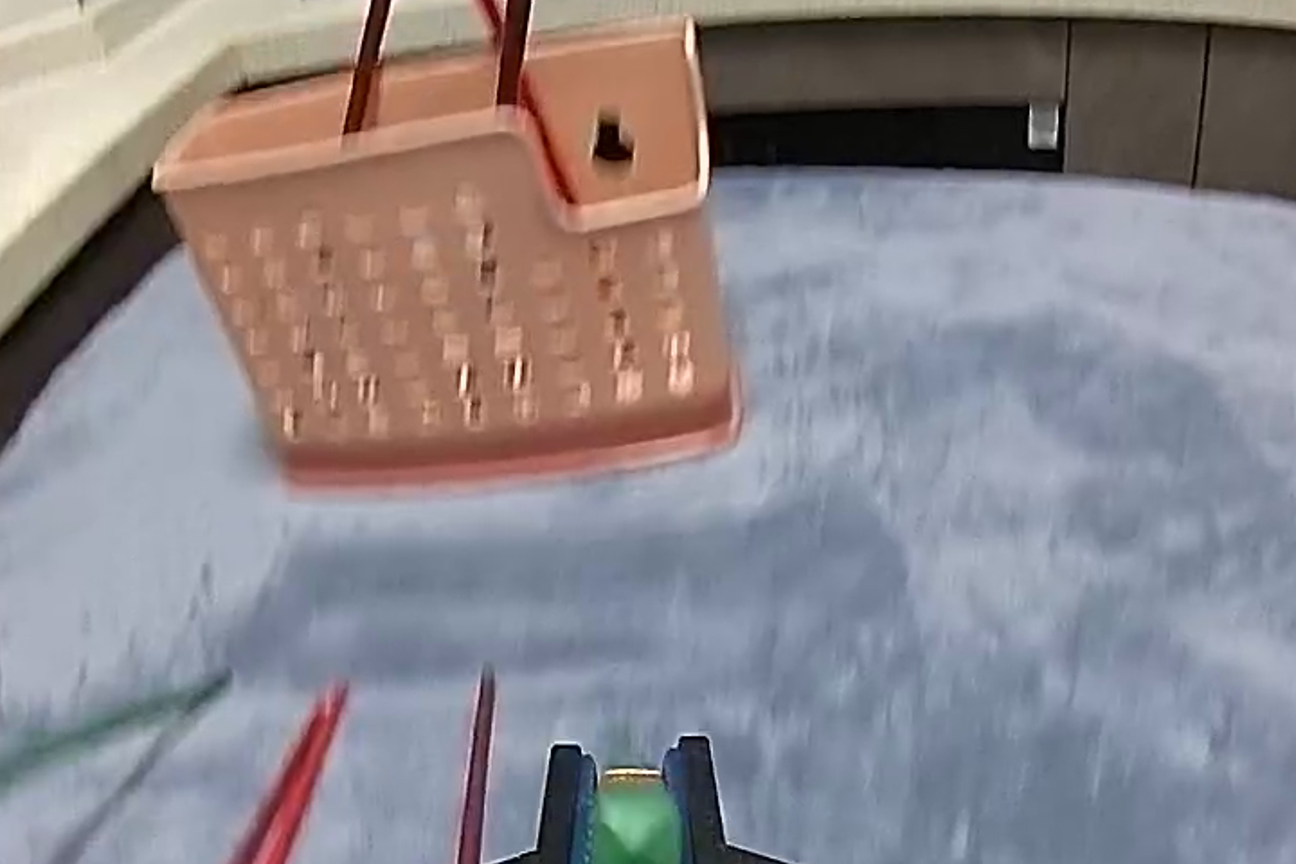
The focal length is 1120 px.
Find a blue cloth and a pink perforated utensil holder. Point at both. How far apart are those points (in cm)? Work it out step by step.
Blue cloth: at (1122, 600), depth ≈ 32.2 cm
Pink perforated utensil holder: at (461, 290), depth ≈ 37.1 cm
Difference in the image plane ≈ 23.3 cm
Depth difference = 37.1 - 32.2 = 4.9 cm
Total distance = √(difference in the image plane² + depth difference²) = √(23.3² + 4.9²) = 23.8 cm
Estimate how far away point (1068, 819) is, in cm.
27.3
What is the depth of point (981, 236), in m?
0.511
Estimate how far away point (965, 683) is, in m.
0.312
